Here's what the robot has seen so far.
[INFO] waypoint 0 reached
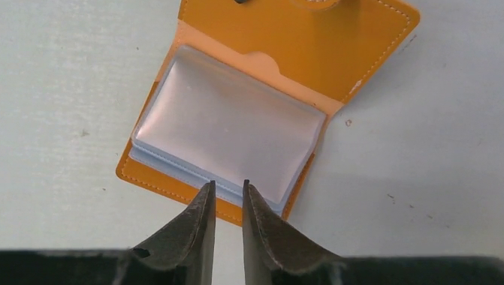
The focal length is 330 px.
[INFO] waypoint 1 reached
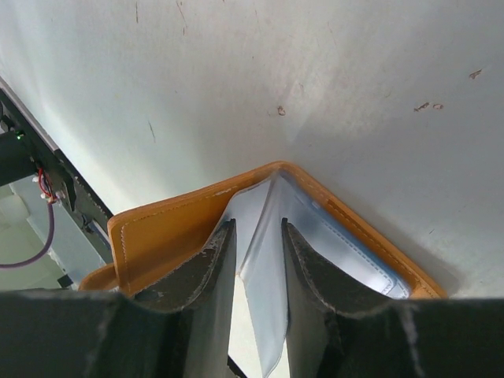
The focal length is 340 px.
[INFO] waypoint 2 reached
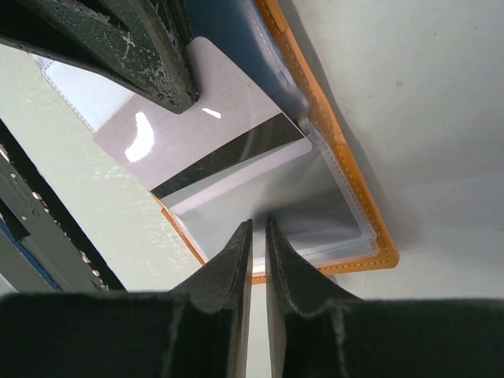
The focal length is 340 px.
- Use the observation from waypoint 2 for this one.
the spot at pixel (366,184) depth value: 13.1 cm
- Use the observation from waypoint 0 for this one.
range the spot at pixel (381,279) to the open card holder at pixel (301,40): 14.5 cm
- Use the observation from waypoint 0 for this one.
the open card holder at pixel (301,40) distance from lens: 16.2 cm
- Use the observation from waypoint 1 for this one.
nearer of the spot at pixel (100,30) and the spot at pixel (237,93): the spot at pixel (237,93)
